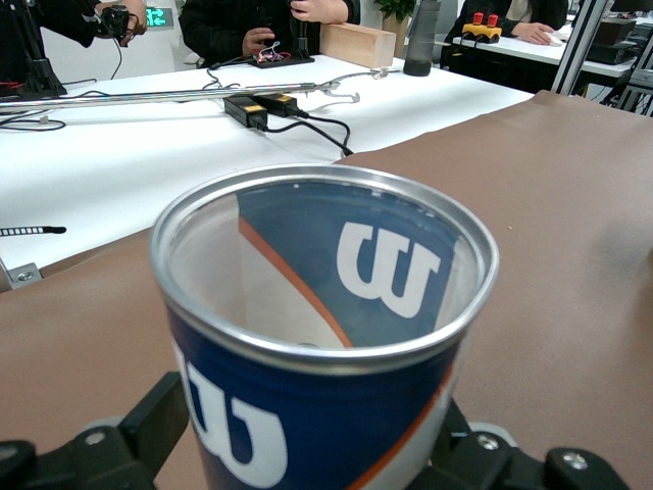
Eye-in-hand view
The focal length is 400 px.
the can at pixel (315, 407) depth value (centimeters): 8.5
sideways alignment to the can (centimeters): right by 0.7
